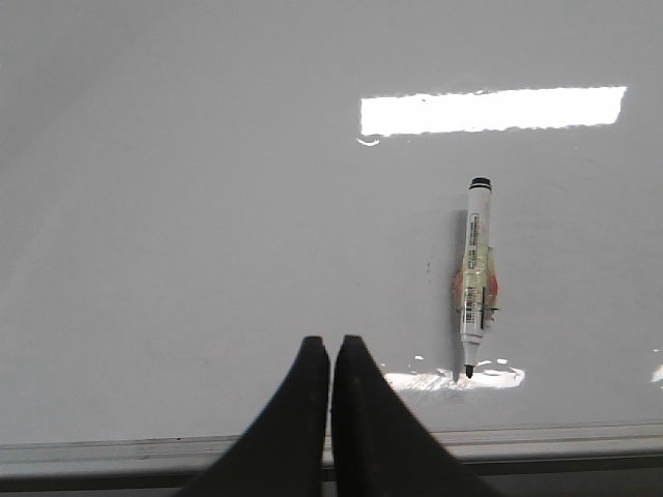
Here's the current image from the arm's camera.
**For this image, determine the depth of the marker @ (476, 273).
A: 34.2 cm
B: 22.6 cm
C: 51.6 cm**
A

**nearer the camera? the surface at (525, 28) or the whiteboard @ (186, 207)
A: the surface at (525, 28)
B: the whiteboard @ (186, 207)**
B

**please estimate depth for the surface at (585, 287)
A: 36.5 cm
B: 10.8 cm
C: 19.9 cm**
A

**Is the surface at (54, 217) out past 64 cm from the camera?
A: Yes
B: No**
B

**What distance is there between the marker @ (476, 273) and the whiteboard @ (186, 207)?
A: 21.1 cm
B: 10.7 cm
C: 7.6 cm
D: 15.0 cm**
A

